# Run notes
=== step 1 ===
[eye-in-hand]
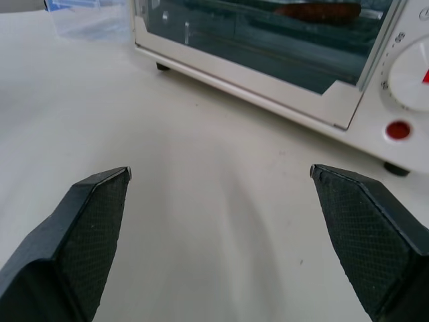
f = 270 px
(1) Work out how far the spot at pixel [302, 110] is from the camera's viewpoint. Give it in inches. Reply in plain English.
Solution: That's 8.5 in.
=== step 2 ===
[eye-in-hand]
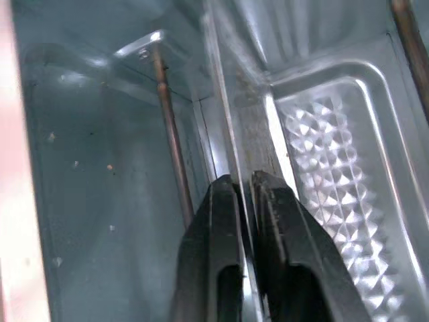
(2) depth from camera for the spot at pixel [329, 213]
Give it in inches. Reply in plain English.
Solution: About 8.4 in.
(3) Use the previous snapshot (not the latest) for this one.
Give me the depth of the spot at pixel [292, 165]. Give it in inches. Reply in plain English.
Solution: 8.5 in, roughly.
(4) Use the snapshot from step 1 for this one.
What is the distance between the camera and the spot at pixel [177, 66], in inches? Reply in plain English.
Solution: Depth: 11.3 in.
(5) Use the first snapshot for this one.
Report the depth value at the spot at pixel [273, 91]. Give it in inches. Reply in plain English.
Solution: It's about 8.9 in away.
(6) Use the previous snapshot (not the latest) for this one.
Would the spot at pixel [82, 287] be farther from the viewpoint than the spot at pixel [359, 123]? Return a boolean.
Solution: false
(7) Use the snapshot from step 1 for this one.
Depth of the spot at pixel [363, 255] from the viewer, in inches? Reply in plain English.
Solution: 2.8 in or so.
